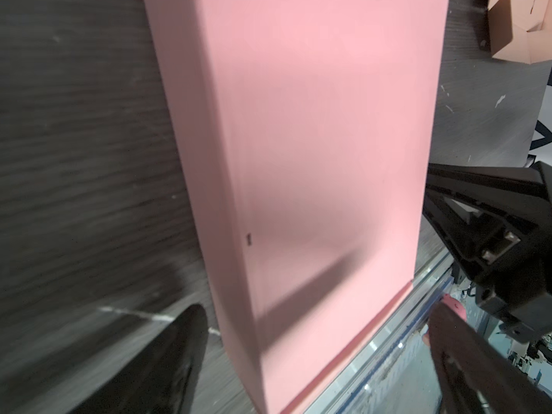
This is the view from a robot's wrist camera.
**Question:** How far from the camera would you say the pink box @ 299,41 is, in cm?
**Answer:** 6.5 centimeters

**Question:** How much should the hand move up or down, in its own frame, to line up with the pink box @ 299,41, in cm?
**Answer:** up 8.6 centimeters

